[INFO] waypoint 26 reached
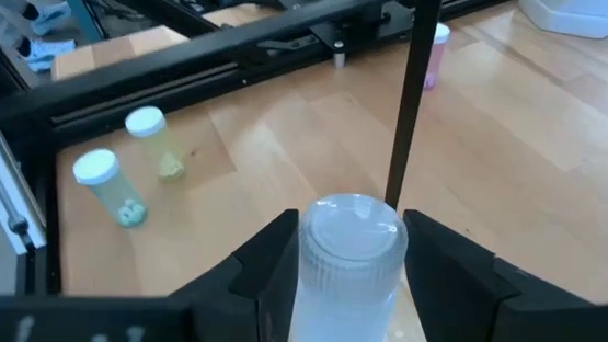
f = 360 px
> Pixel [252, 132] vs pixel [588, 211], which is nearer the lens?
pixel [588, 211]
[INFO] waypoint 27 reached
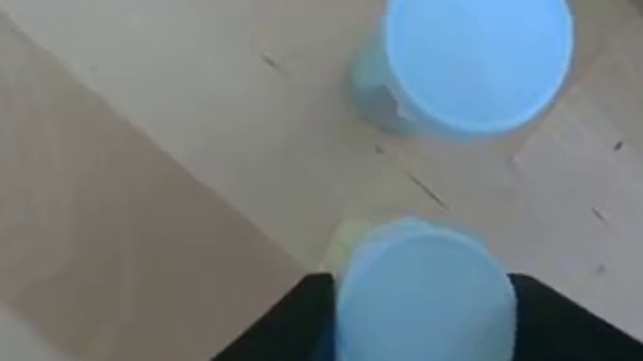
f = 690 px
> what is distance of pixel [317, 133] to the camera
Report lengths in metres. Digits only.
0.152
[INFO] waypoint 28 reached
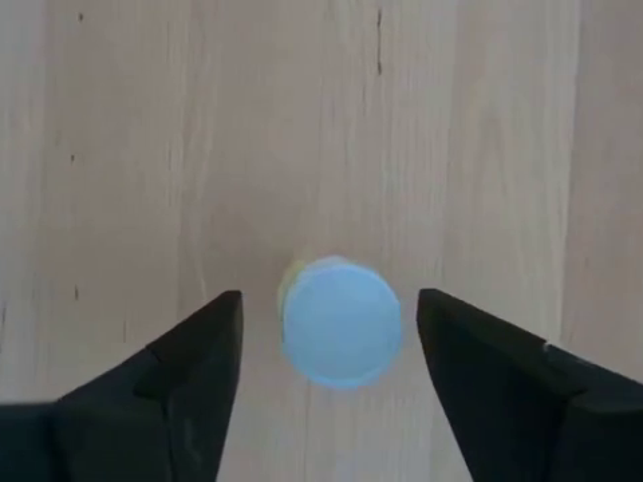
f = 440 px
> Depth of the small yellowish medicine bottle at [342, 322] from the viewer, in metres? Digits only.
0.089
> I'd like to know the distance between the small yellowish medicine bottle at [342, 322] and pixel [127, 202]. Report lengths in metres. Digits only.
0.093
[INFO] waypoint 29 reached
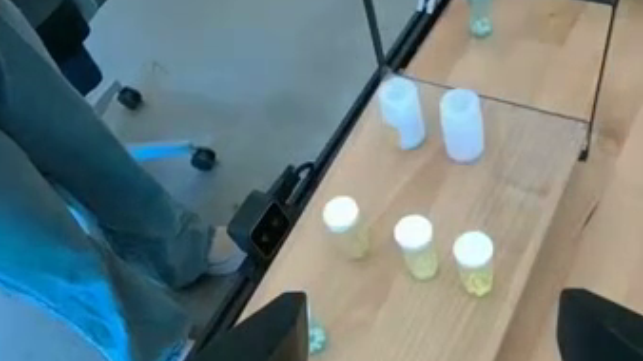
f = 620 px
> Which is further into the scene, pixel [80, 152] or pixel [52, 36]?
pixel [52, 36]
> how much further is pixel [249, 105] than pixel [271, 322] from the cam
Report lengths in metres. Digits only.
1.865
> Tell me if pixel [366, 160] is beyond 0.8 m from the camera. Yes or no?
no
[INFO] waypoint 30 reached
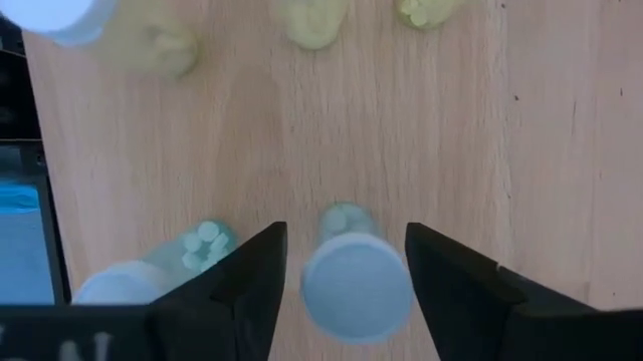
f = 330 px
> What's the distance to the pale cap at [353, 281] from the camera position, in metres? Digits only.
0.076
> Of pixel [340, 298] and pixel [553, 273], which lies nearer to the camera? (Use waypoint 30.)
pixel [340, 298]
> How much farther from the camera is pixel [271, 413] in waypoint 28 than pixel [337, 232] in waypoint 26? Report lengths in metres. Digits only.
0.044
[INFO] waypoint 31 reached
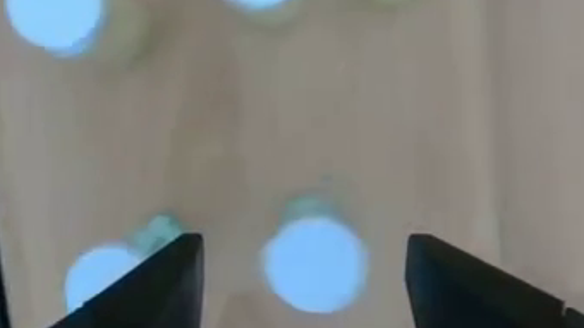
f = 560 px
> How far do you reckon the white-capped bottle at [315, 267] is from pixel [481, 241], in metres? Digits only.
0.089
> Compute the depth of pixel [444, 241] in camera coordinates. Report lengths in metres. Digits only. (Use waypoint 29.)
0.485
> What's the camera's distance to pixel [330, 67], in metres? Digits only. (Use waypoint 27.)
0.152
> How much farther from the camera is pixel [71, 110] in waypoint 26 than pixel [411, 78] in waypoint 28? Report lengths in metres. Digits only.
0.196
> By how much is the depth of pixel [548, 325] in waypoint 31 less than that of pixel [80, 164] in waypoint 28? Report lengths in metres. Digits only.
0.070
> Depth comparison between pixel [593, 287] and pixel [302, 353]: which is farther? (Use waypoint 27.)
pixel [593, 287]
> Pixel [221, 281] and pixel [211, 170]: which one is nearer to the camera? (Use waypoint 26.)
pixel [221, 281]
